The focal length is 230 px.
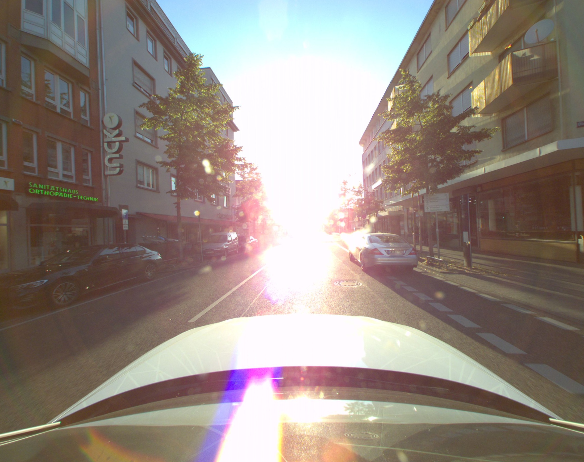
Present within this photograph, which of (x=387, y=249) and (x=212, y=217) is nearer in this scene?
(x=387, y=249)

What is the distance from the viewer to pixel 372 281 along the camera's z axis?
266 inches

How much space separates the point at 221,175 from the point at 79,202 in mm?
6323

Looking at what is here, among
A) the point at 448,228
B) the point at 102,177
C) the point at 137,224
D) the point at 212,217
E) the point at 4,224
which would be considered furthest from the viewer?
the point at 212,217

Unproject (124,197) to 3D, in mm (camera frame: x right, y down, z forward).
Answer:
(-9512, -1917, 13169)

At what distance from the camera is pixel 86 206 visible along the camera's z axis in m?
9.51

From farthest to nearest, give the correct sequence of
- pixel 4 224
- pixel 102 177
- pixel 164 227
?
pixel 164 227, pixel 102 177, pixel 4 224

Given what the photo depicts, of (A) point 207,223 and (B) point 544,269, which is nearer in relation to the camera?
(B) point 544,269

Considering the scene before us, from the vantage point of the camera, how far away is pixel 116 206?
12583 mm

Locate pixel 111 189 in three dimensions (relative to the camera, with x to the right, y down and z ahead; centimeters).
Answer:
(-960, -220, 1236)

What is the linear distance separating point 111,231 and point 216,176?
6.36m

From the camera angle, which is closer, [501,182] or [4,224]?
[4,224]

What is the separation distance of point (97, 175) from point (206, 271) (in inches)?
302

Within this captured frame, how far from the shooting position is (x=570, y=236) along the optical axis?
7979 mm

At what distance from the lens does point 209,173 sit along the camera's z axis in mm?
12166

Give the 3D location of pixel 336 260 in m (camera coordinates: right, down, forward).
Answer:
(2.24, 1.45, 11.56)

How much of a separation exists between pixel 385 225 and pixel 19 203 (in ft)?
98.8

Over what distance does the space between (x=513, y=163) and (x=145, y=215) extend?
1818cm

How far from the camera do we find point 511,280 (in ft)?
21.0

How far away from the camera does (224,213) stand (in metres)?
27.6

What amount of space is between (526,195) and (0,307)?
1822cm

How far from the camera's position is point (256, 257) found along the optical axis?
14.0 m

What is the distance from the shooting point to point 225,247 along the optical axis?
15481mm
